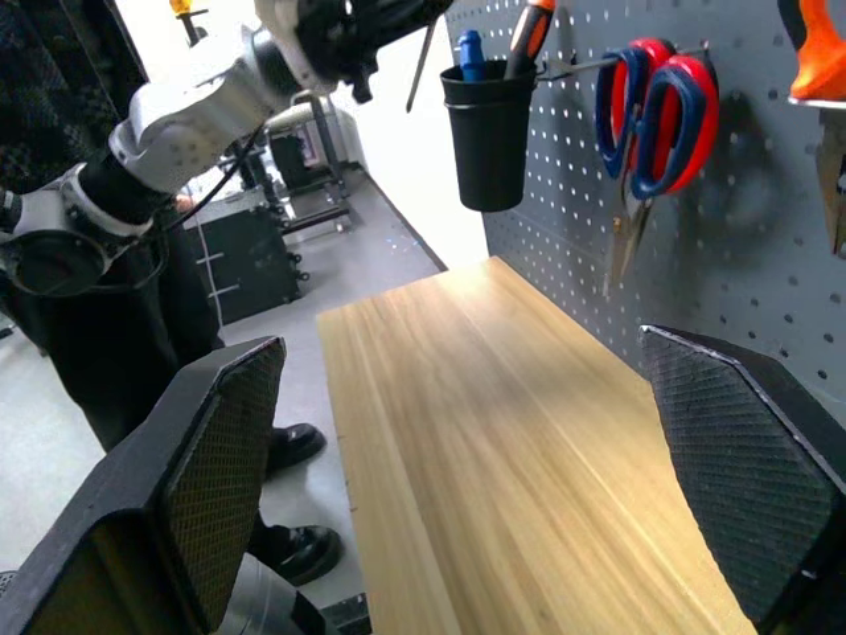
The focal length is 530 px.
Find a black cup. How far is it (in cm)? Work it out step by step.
Location: (489, 111)
Edges: (453, 142), (526, 131)
Span in the image = √((526 - 453)² + (142 - 131)²) = 74 px
Physical span ≈ 6.4 cm
Depth = focal length · physical span / span in the image = 530 · 6.4 / 74 = 45.8 cm
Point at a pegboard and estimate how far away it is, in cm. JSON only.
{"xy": [732, 265], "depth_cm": 32.4}
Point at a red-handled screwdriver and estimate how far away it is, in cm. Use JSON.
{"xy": [526, 52], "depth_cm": 41.6}
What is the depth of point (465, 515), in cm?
38.5
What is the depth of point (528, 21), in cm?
40.7
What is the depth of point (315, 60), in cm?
32.2
